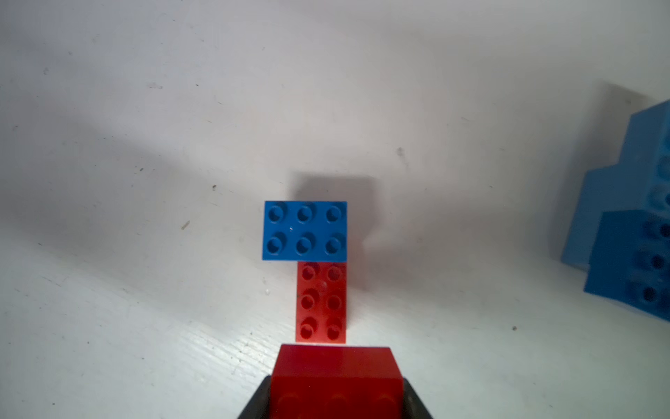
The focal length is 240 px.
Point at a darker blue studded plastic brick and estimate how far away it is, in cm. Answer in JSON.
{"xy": [303, 227], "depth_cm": 12.2}
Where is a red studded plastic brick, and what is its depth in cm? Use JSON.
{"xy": [322, 277], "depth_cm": 13.4}
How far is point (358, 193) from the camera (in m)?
0.157
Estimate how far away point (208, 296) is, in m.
0.165
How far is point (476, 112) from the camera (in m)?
0.152
